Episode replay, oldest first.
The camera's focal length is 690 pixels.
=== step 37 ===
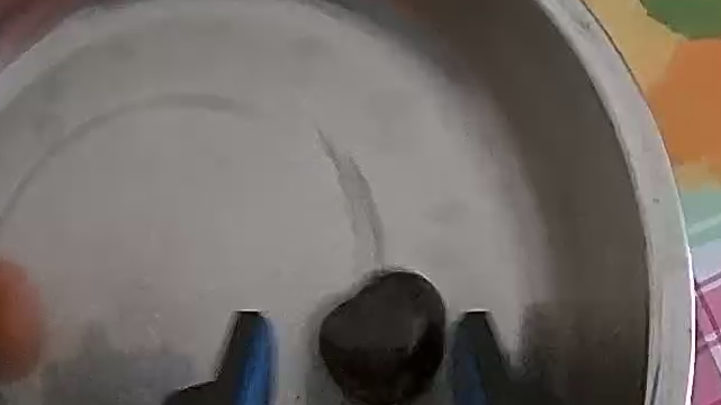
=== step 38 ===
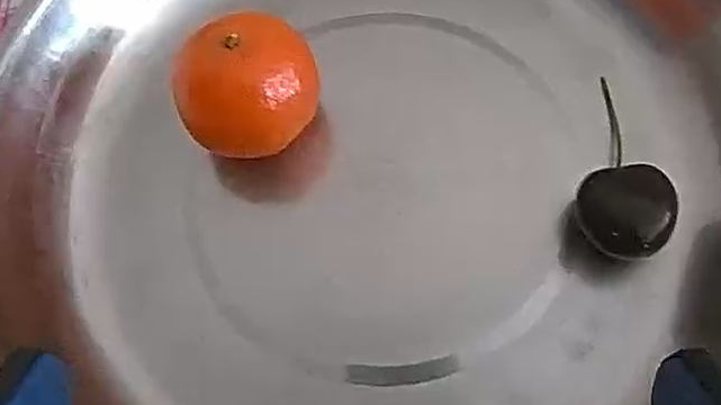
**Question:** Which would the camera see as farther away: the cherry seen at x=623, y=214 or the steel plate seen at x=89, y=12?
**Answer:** the steel plate

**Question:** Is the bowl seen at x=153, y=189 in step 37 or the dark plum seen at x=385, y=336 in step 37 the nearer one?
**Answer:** the dark plum

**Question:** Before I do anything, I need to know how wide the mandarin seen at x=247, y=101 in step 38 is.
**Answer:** approx. 1.6 inches

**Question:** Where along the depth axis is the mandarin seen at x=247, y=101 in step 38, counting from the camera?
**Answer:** approx. 6.9 inches

